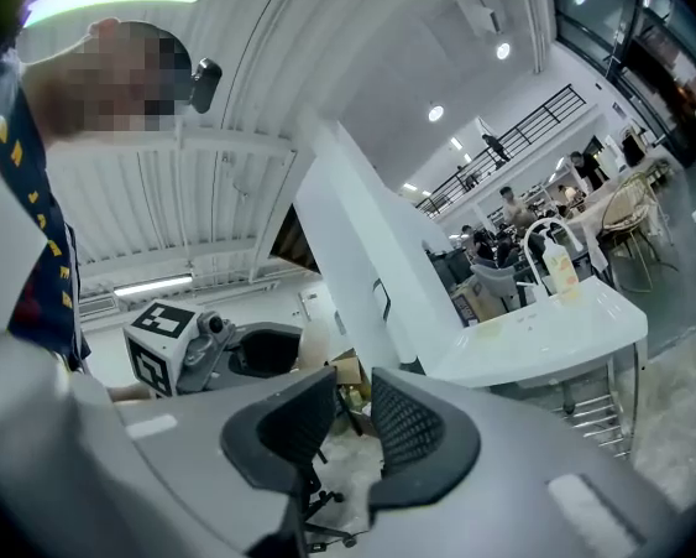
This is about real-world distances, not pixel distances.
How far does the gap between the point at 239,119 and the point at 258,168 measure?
1.937 ft

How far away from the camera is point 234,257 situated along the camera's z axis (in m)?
2.990

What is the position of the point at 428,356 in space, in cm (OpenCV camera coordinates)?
(42.0, 41.2, 89.3)

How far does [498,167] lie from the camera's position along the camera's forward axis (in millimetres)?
3944

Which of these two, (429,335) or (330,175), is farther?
(330,175)

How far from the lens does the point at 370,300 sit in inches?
71.29

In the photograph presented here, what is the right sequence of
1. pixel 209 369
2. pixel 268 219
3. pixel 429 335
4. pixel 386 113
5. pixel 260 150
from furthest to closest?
pixel 386 113 > pixel 268 219 > pixel 260 150 > pixel 429 335 > pixel 209 369

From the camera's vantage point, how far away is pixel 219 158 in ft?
4.512

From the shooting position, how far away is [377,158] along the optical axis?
4799 millimetres

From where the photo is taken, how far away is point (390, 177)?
17.911ft

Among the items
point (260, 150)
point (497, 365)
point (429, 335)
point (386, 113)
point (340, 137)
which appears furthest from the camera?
point (386, 113)

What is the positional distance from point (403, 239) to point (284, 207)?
1689 millimetres

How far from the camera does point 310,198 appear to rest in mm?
1944

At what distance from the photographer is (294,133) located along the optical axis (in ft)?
4.758

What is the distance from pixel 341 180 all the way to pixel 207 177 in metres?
1.480

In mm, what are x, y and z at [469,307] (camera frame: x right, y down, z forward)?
(810, 194, 1109)

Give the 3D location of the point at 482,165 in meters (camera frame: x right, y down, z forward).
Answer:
(3.965, -3.373, 4.241)

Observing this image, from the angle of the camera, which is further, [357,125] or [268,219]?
[357,125]

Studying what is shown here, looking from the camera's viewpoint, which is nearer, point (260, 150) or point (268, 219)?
point (260, 150)

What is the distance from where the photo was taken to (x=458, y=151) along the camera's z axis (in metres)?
4.662

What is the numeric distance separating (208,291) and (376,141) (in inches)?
212.75

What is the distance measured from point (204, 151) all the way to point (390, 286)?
76.56 inches

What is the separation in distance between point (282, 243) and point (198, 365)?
118.56 inches
